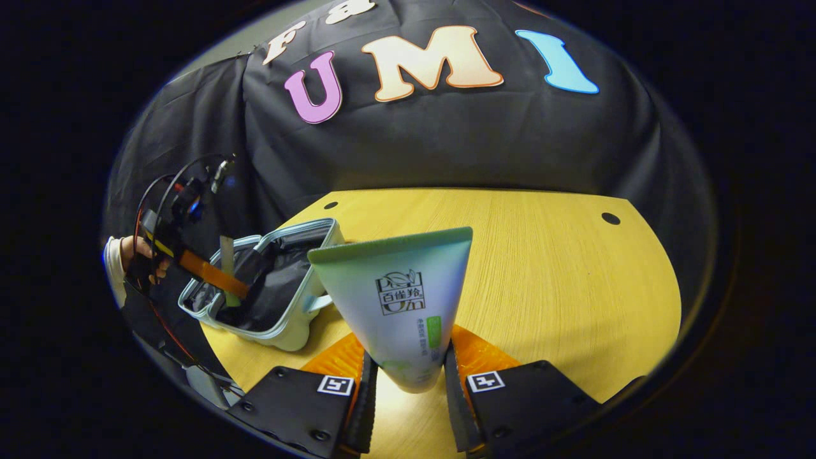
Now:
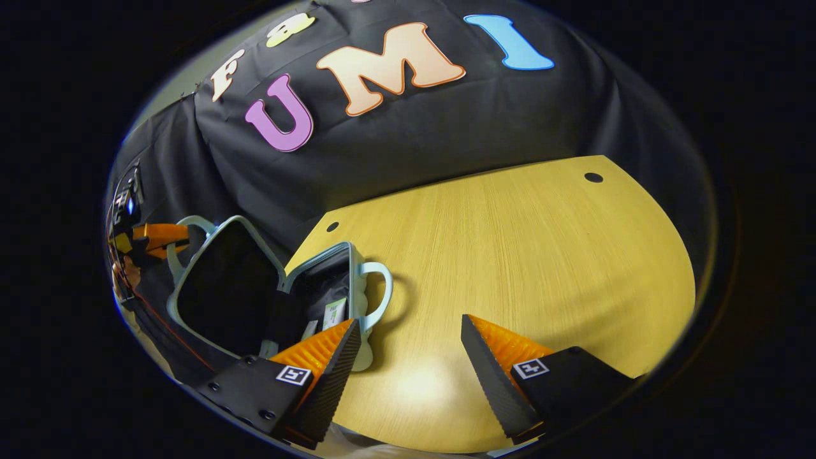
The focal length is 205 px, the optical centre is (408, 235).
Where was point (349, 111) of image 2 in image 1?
[378, 96]
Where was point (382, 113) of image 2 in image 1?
[409, 105]
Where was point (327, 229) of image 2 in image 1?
[325, 207]
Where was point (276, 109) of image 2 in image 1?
[313, 82]
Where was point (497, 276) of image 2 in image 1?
[470, 294]
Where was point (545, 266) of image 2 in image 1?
[529, 295]
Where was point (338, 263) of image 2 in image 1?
[317, 238]
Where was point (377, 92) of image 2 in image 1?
[410, 83]
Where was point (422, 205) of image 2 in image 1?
[423, 205]
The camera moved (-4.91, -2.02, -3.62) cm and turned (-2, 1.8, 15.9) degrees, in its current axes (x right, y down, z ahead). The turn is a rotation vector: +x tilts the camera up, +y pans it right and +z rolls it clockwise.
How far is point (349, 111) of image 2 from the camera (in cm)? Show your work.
Same point in image 1: (378, 96)
Lens distortion: too large to triangulate
Depth by eye ≈ 49.3 cm
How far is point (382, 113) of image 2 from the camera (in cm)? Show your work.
Same point in image 1: (409, 105)
Lens distortion: too large to triangulate
Depth by eye ≈ 49.5 cm
